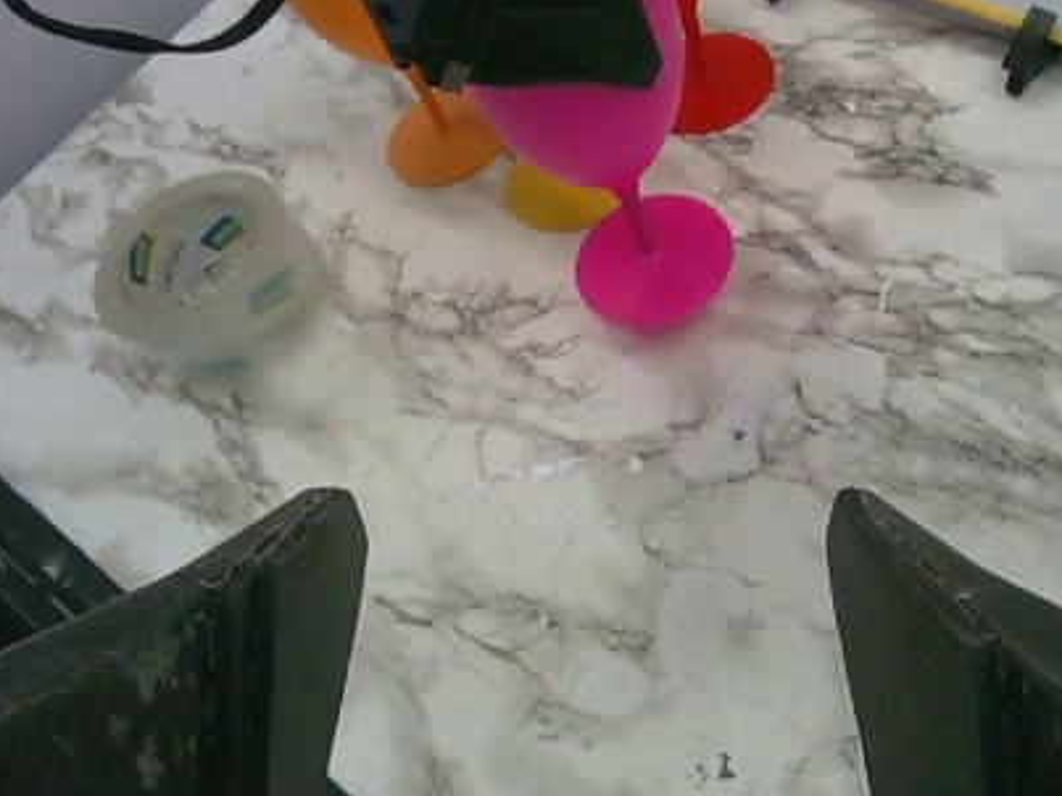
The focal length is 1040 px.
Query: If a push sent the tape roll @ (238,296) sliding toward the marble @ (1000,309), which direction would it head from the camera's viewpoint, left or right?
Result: right
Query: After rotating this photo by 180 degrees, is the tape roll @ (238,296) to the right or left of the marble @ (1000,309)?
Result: right
